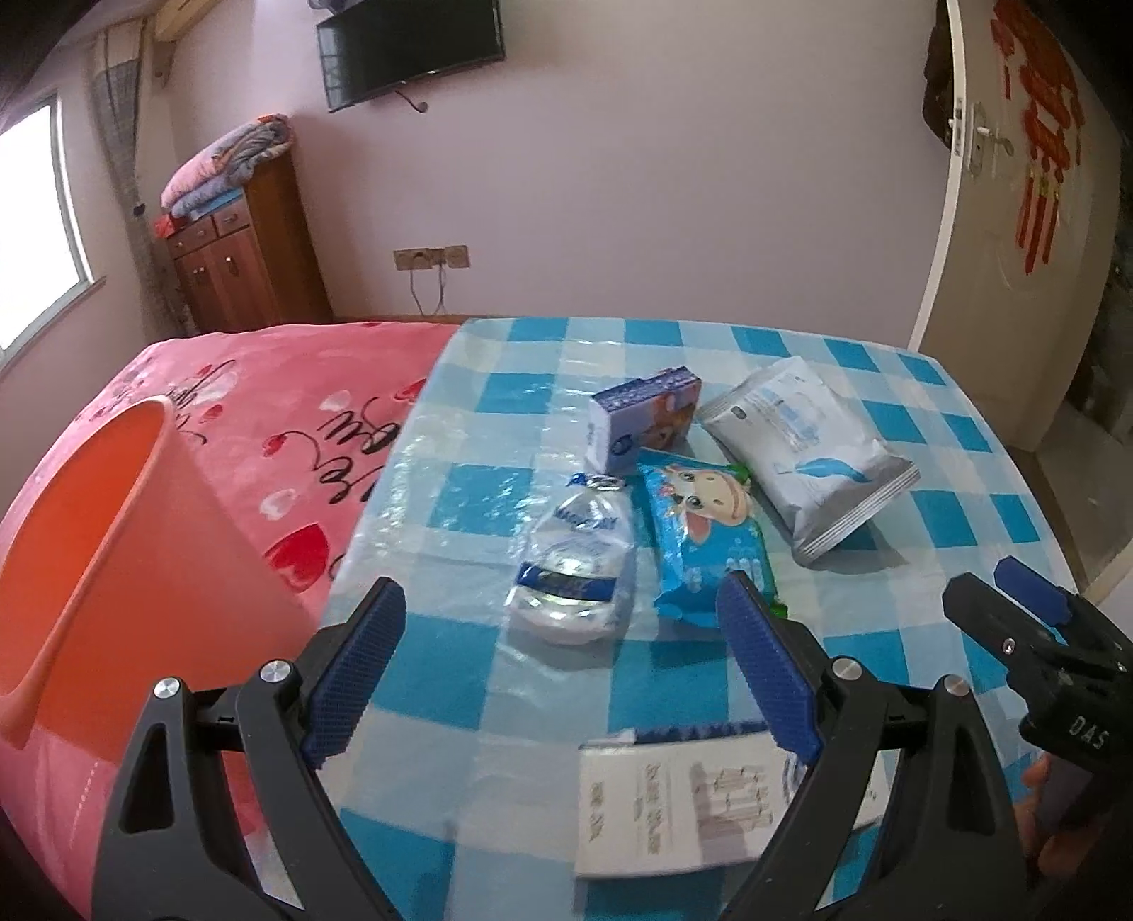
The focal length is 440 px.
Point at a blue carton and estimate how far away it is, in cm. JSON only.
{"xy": [641, 419], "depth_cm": 24.8}
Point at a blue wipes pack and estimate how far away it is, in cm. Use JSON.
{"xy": [709, 539], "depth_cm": 20.3}
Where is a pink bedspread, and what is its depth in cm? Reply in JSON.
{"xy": [234, 397], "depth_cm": 58.8}
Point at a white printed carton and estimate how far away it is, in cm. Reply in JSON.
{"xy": [698, 801], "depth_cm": 11.4}
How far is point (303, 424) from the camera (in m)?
0.520
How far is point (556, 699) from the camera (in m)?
0.175
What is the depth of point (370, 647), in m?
0.087
